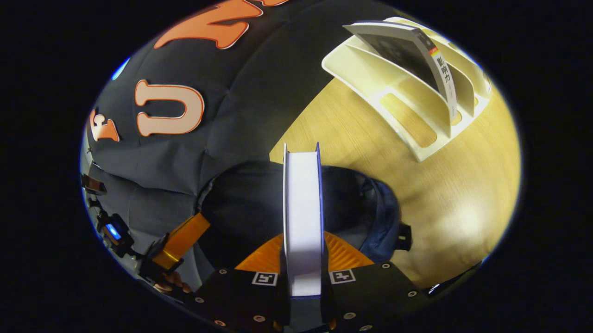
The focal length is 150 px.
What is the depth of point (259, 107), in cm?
48.0
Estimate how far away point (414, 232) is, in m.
0.215
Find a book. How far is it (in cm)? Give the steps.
Pixel: (303, 201)
Opposite edges: (283, 220), (322, 219)
Size in the image = sqrt((322 - 283)**2 + (220 - 219)**2) = 39 px
True size ~ 3.9 cm
Distance from the camera = focal length * true size / size in the image = 150 * 3.9 / 39 = 15.0 cm
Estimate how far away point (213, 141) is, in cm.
54.7
